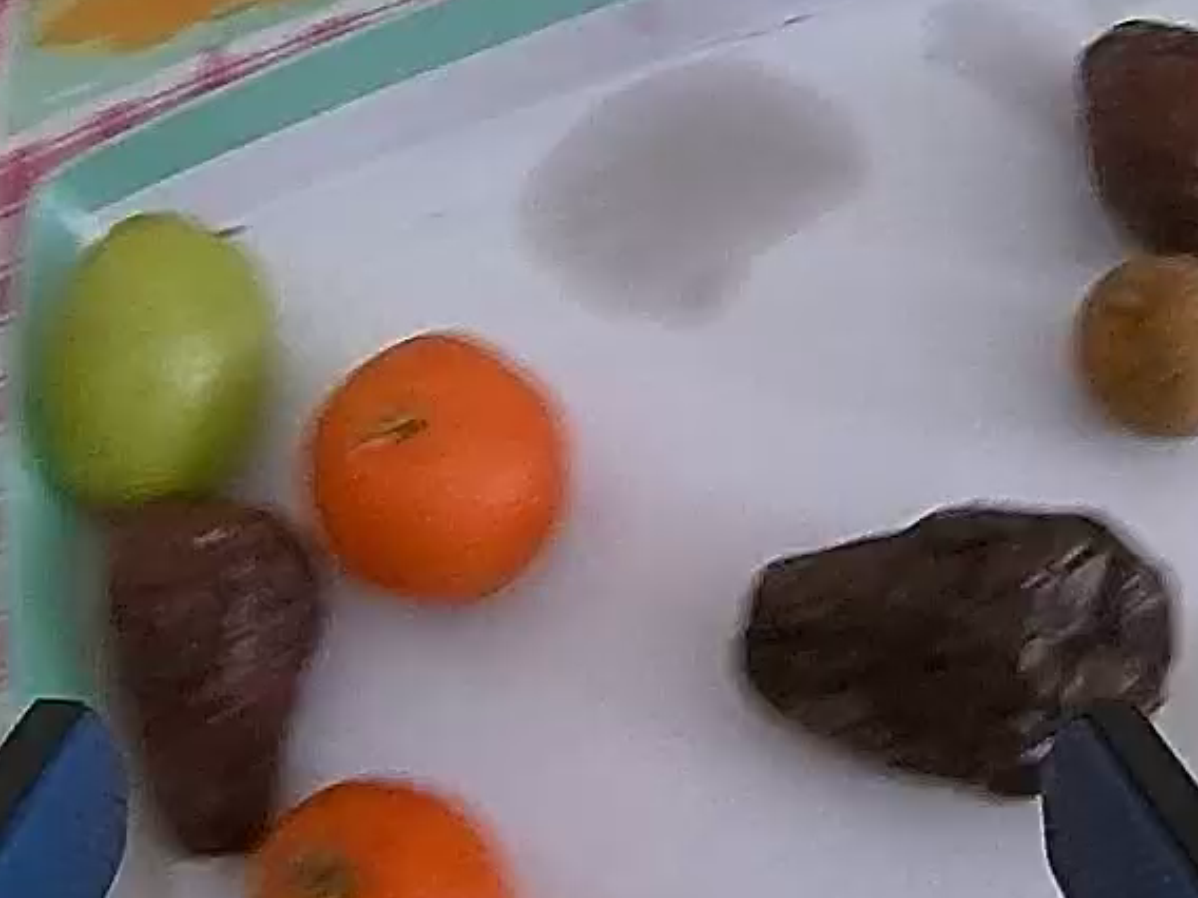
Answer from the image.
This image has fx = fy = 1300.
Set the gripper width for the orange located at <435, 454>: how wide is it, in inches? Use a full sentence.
The span of the orange located at <435, 454> from edge to edge is 1.4 in.
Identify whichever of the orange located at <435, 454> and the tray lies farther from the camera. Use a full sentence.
Of the pair the orange located at <435, 454> and the tray, the one farther out is the tray.
